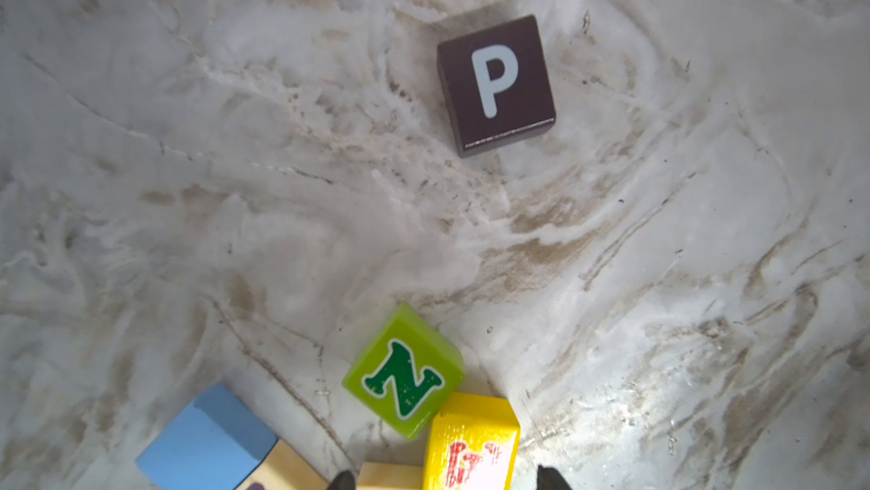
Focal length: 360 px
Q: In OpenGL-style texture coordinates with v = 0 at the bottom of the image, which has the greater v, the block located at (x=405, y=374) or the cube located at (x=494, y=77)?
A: The cube
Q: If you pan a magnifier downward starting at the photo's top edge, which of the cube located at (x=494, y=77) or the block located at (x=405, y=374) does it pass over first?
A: The cube
